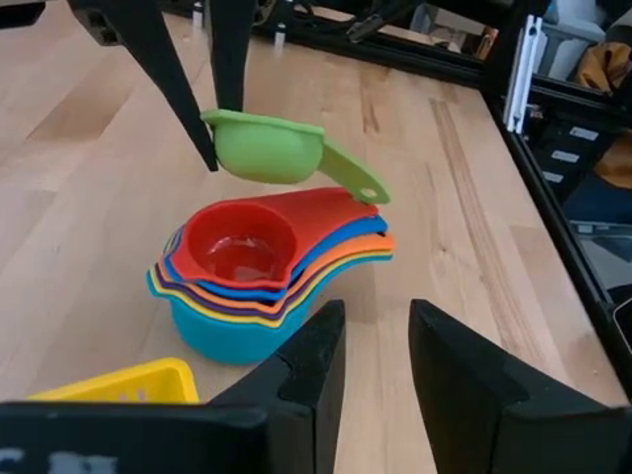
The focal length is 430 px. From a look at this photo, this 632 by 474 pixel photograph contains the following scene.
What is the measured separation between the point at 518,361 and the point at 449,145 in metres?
0.45

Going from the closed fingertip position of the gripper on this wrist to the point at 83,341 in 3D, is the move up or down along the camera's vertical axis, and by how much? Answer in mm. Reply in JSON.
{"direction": "down", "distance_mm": 38}

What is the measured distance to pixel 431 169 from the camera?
443 millimetres

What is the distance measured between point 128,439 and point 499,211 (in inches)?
17.00

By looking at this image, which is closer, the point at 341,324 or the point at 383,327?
the point at 341,324

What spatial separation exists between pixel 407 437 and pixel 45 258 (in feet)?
0.81

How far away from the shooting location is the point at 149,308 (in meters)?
0.26

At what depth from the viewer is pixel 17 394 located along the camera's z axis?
21.5 cm

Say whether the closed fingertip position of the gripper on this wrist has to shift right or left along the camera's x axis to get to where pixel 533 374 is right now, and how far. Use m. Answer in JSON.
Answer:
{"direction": "right", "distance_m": 0.019}

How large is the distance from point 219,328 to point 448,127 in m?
0.41

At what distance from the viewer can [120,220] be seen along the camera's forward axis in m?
0.31

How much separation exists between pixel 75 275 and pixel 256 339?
0.13 meters

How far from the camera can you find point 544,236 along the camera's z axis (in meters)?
0.40

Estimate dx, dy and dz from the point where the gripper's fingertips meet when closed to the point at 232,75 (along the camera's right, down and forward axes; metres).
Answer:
(-0.050, -0.089, 0.074)

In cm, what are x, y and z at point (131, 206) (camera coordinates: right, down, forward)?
(-13.6, -2.3, 31.9)

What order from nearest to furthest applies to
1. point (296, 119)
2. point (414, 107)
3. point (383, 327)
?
point (383, 327) → point (296, 119) → point (414, 107)

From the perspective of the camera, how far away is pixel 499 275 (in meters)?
0.35

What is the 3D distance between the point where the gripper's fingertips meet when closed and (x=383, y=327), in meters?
0.19

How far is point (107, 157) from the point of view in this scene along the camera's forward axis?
351mm

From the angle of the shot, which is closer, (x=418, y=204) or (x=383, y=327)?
(x=383, y=327)

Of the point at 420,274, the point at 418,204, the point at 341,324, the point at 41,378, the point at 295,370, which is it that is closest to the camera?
the point at 295,370

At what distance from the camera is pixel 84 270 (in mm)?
273

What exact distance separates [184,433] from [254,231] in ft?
0.73

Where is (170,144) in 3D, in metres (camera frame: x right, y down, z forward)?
(-0.127, -0.081, 0.381)

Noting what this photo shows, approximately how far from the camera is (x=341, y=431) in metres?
0.23

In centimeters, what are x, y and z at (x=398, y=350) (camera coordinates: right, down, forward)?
(5.4, 7.5, 27.8)
